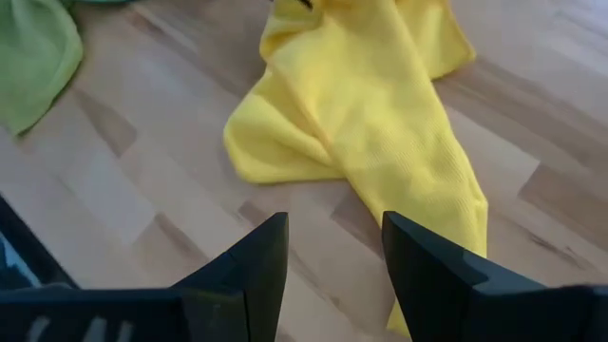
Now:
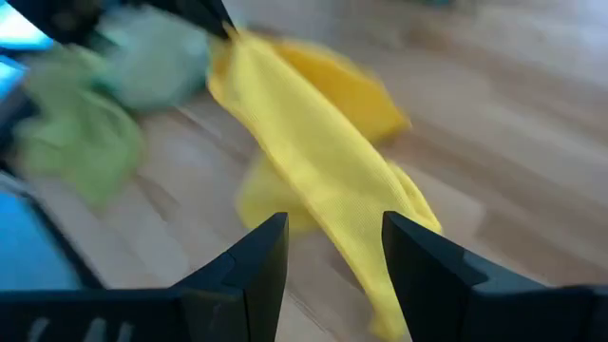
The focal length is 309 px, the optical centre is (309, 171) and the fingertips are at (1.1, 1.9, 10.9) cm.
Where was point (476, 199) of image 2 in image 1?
[532, 154]
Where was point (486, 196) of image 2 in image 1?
[542, 149]
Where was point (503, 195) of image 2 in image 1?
[563, 149]
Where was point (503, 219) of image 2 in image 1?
[557, 175]
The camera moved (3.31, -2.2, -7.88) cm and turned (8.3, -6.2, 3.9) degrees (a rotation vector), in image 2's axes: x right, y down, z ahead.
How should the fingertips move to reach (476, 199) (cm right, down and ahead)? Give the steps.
Same point in image 1: (532, 154)
Lens distortion: small
Corrected for the turn = (532, 154) rotated by (-8.3, 6.2, -3.9) degrees = (587, 182)
Disparity in x = 587 - 476 = 111 px
Pixels from centre = 587 - 309 = 278 px
Depth = (focal length * move right - pixels from centre * move ahead) / disparity = (309 * 3.31 - 278 * (-7.88)) / 111 = (1022.79 - (-2190.64)) / 111 = 3213.43 / 111 = 28.9 cm
Right of the camera = (x - centre x) * depth / focal length = (476 - 309) * 28.9 / 309 = 15.6 cm
Down from the camera = (y - centre y) * depth / focal length = (199 - 171) * 28.9 / 309 = 2.6 cm
From the fingertips = (right, down, depth) - fingertips = (15.6, 2.6, 28.9) - (1.1, 1.9, 10.9) = (14.5, 0.7, 18.0) cm
If I closed now, would that point be between the fingertips? no
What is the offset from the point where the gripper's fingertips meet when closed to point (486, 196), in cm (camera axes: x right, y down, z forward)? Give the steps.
Same point in image 1: (542, 149)
Lens distortion: small
Corrected for the turn = (542, 149) rotated by (-8.3, 6.2, -3.9) degrees = (598, 175)
Disparity in x = 598 - 486 = 112 px
Pixels from centre = 598 - 309 = 289 px
Depth = (focal length * move right - pixels from centre * move ahead) / disparity = (309 * 3.31 - 289 * (-7.88)) / 112 = (1022.79 - (-2277.32)) / 112 = 3300.11 / 112 = 29.5 cm
Right of the camera ~ 17.1 cm
Down from the camera ~ 2.4 cm
From the fingertips = (right, down, depth) - fingertips = (17.1, 2.4, 29.5) - (1.1, 1.9, 10.9) = (16.0, 0.5, 18.6) cm
If I closed now, would that point be between the fingertips? no
